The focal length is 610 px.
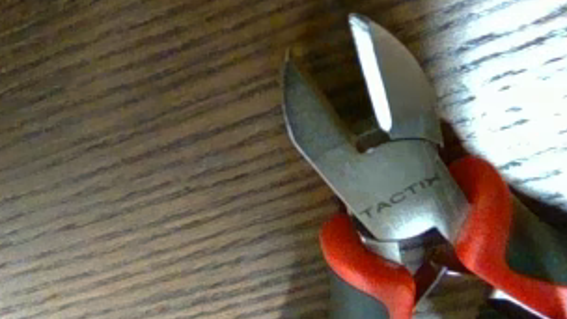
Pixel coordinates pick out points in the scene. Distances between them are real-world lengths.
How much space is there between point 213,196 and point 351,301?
0.080 ft

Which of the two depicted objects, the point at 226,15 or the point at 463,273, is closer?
the point at 226,15

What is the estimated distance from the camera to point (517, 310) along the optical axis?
0.310ft

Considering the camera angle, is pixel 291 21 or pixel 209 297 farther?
pixel 209 297

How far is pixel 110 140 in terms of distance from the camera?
0.078m

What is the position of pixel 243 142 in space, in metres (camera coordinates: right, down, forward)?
(-0.006, -0.002, 0.081)

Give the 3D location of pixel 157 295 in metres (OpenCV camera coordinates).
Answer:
(-0.020, 0.021, 0.095)

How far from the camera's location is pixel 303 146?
0.078 meters

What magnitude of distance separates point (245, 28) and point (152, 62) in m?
0.012

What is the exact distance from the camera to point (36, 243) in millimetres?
86

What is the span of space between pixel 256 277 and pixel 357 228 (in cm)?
2.0

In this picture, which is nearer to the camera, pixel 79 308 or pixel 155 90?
pixel 155 90

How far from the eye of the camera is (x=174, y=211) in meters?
0.086

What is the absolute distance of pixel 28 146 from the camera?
0.076 m

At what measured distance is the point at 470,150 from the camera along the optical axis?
3.45 inches

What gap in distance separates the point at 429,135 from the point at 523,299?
0.098 ft

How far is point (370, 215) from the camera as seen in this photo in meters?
0.082

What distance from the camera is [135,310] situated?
9.7cm

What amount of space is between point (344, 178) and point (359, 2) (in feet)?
0.071

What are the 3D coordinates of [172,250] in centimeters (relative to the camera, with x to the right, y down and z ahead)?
(-1.7, 1.4, 9.0)
